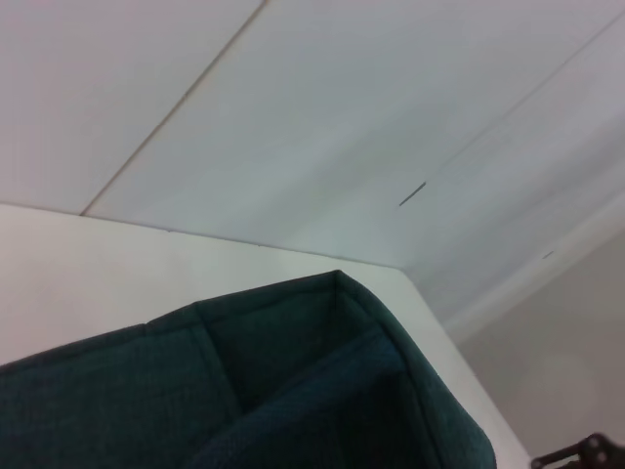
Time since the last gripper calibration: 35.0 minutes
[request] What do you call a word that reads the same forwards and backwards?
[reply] A palindrome
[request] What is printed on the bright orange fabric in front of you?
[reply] The fabric in view is dark green or teal rather than orange, and I see no print on it.
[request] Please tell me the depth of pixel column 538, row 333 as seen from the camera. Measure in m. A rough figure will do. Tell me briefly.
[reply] Approximately 1.48 meters.
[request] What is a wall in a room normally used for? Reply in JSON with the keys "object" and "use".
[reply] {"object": "wall", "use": "enclosing or dividing a space"}
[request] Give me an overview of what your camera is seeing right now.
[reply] A dark fabric item with seamed edges fills the lower part of the view, resting in front of a pale surface. Behind it are plain whitish panels with a thin seam line running diagonally. A small, blurry dark object pokes in at the lower right corner.
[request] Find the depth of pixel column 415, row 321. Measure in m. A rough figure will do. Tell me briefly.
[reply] Approximately 0.82 meters.
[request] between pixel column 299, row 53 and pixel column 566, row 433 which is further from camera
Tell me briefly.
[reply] Probably pixel column 566, row 433.
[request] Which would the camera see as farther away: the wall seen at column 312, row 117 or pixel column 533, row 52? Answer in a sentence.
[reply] Pixel column 533, row 52 is further away.
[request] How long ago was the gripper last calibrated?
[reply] 35.0 minutes ago
